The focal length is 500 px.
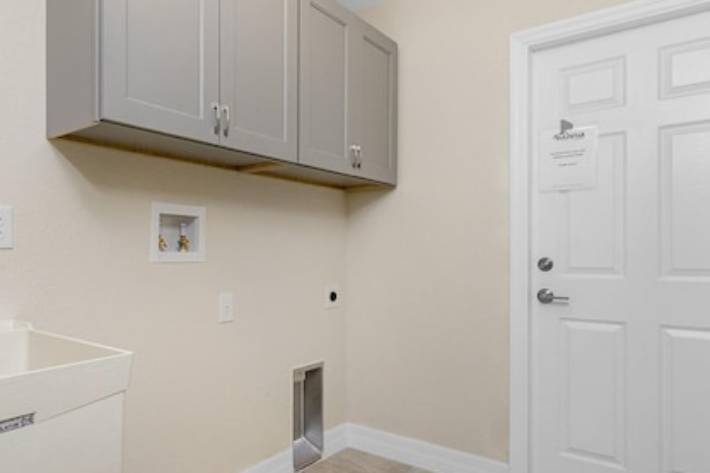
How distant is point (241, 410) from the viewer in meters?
2.16

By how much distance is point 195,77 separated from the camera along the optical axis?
1596 millimetres

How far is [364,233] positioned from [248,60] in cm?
129

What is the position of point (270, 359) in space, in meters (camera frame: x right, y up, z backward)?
(-0.41, -0.59, -2.33)

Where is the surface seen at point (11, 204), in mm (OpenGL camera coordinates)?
(-1036, 100, -1378)

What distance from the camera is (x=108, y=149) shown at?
5.42 ft

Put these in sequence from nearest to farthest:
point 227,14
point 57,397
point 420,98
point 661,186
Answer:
point 57,397 → point 227,14 → point 661,186 → point 420,98

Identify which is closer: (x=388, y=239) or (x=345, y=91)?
(x=345, y=91)

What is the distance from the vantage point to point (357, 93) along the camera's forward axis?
242 cm

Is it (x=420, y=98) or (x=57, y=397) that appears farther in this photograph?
(x=420, y=98)

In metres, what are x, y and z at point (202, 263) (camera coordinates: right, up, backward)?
(-0.63, -0.11, -1.99)

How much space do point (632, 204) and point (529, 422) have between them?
1038mm

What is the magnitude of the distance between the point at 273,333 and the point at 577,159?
1550mm

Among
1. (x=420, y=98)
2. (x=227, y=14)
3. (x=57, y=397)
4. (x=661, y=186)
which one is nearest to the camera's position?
(x=57, y=397)

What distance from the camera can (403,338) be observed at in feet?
8.85

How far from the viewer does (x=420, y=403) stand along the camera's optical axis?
2.63 m

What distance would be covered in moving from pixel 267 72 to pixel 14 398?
1.41 m

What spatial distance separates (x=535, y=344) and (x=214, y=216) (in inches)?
61.2

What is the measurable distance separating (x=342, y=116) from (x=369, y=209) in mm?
668

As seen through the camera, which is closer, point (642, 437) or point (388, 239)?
point (642, 437)

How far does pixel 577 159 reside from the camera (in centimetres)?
235

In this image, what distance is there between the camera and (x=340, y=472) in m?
2.49

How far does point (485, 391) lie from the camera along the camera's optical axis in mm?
2463
